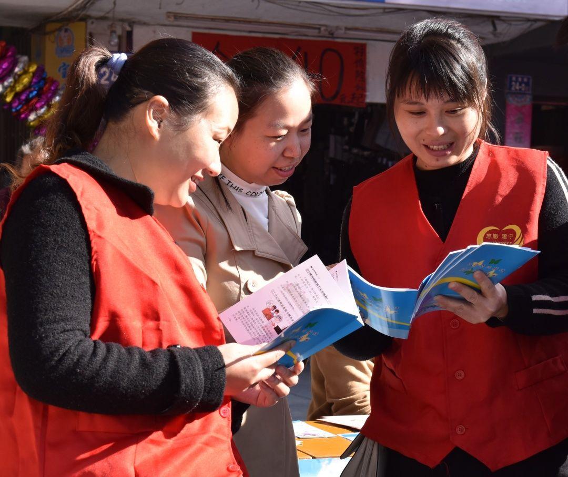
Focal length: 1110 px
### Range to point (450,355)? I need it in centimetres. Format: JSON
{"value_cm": 158.9}

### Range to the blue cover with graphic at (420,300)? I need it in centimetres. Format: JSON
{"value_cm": 147.3}

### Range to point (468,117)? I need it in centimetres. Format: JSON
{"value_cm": 165.2}

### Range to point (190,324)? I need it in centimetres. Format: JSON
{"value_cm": 137.4}

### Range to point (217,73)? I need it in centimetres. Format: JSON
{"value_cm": 146.1}

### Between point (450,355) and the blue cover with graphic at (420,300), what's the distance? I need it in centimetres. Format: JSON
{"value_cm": 15.5}

